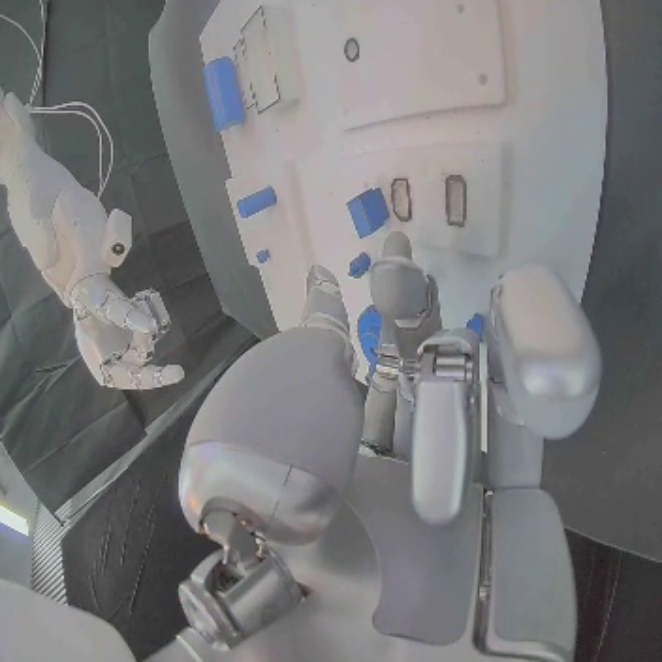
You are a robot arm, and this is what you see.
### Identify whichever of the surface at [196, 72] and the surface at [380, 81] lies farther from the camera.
The surface at [196, 72]

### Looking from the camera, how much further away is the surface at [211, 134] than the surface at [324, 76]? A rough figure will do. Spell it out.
Seventeen centimetres

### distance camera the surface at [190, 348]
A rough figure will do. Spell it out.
One hundred twenty-seven centimetres

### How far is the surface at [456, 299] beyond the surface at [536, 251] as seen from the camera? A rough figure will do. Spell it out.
Six centimetres

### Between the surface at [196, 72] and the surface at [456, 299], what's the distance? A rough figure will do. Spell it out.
Forty-three centimetres

